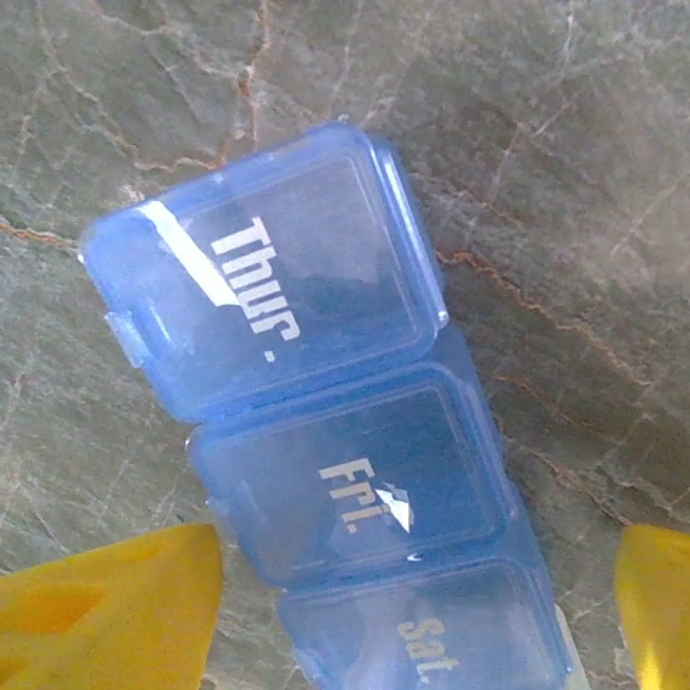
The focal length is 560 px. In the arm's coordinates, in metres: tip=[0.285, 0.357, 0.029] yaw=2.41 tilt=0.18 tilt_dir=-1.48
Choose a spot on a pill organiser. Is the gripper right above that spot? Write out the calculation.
Pill organiser: pixel (339, 431)
Going straight down, the gripper lands at: (419, 551)
Offset right in the picture ≈ -0.011 m
Offset up in the picture ≈ 0.025 m
Picture right, in the arm's axes = (cos(yaw), sin(yaw)) = (cos(2.41), sin(2.41)) = (-0.744, 0.668)
Picture up, in the arm's axes = (-sin(yaw), cos(yaw)) = (-0.668, -0.744)
Move = offset right × picture right + offset up × picture up = -0.011 × (-0.744, 0.668) + 0.025 × (-0.668, -0.744) = (-0.009, -0.026) m
New position = tip + move = (0.285, 0.357) + (-0.009, -0.026) = (0.276, 0.331) m
Length of the move = √((-0.009)² + (-0.026)²) = 0.028 m
Lined up (within 0.02 m)? 0.028 ≥ 0.02, so no
